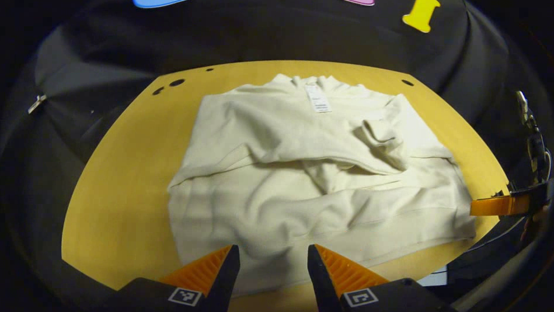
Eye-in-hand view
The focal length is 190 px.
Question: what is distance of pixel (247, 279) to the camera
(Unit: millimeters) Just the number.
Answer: 150

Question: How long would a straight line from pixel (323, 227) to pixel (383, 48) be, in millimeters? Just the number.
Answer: 748

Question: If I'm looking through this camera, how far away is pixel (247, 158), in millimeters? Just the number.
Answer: 271

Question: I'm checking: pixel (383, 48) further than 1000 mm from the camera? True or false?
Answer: false

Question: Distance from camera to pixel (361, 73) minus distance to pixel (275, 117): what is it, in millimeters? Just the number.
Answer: 268

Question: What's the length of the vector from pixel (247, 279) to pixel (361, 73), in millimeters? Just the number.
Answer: 730

